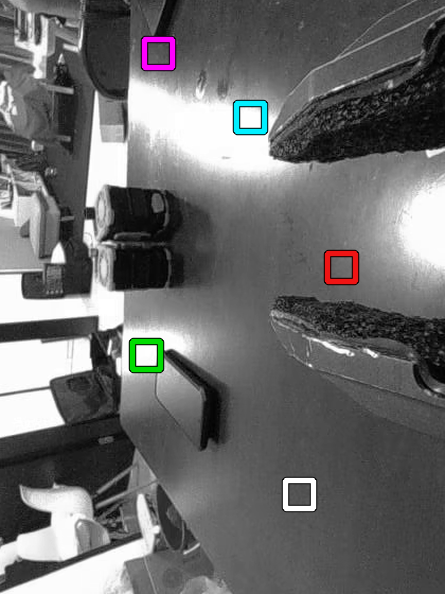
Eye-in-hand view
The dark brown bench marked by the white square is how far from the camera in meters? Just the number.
0.385
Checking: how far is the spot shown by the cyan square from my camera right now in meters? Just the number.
0.415
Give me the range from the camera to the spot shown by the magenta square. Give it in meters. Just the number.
0.606
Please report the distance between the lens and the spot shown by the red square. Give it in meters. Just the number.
0.322
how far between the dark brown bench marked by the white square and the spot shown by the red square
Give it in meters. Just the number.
0.205
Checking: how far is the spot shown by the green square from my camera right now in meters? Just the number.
0.710
